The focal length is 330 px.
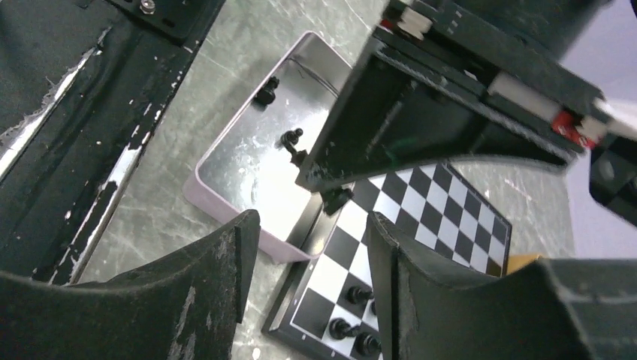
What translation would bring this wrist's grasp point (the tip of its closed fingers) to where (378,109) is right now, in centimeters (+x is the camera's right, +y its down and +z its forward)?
(3.0, -5.0, -0.4)

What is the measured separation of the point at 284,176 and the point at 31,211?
0.181m

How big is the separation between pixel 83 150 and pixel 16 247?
71mm

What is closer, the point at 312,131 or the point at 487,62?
the point at 487,62

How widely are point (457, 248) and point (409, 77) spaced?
314mm

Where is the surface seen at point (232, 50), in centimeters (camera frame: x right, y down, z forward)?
(-9.0, -12.5, 31.6)

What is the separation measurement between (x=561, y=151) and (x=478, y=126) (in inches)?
1.31

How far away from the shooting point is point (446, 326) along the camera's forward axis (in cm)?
5.3

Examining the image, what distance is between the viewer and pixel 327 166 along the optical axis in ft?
0.535

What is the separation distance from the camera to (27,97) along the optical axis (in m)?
0.213

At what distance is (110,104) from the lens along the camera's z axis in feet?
0.794

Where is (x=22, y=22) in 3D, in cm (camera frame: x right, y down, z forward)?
(-20.8, -10.8, 22.3)

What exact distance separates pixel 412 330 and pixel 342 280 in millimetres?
233

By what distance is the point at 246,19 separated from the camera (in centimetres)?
33.5

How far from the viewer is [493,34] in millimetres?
113

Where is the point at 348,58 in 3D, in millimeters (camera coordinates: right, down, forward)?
(31, -150, 405)

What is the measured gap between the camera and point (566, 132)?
12.7cm

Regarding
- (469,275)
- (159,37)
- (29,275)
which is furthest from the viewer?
(159,37)

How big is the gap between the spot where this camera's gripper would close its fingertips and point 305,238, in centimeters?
15.3

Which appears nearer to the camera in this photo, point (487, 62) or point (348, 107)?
point (487, 62)

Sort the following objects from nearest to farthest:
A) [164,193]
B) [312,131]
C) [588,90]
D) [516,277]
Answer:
[516,277]
[588,90]
[164,193]
[312,131]

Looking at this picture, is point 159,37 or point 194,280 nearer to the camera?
point 194,280

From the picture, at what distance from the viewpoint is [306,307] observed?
0.269 m

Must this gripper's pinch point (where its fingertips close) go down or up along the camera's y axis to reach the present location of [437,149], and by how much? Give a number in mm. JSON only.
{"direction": "up", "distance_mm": 32}

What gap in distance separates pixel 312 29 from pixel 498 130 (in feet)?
1.005

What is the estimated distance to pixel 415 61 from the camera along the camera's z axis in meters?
0.126

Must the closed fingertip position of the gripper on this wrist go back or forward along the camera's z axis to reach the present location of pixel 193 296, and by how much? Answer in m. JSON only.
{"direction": "back", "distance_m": 0.075}
